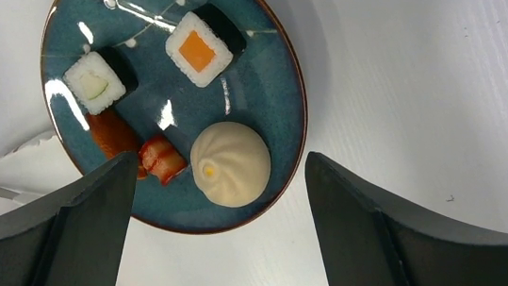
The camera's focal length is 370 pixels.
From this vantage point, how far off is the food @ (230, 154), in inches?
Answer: 9.3 inches
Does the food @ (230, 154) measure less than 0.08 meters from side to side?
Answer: yep
